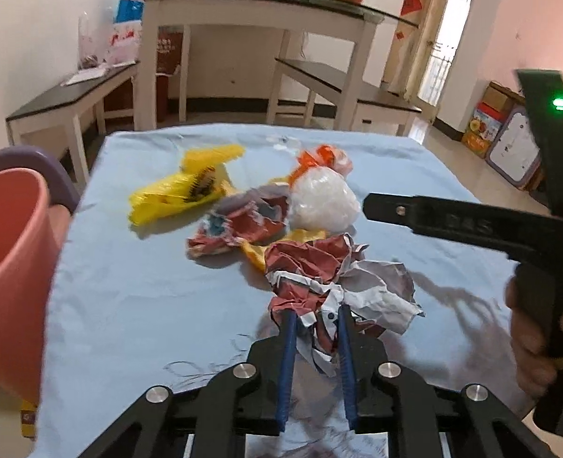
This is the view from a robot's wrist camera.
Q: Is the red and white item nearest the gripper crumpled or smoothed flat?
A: Crumpled
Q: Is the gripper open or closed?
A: Closed, or nearly so
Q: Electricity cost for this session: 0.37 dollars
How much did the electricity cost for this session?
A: 0.37 dollars
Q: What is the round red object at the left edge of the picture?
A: A red bucket or bowl
Q: If you measured straight from the spot at pixel x=77, y=151 to the torn red paper seen at x=240, y=226 with a ruler, what would you get? I need it in centimetres.
A: 86.9 centimetres.
Q: If I'm looking through this camera, how far away is the torn red paper seen at x=240, y=226? I need it in centimetres.
A: 22.0 centimetres.
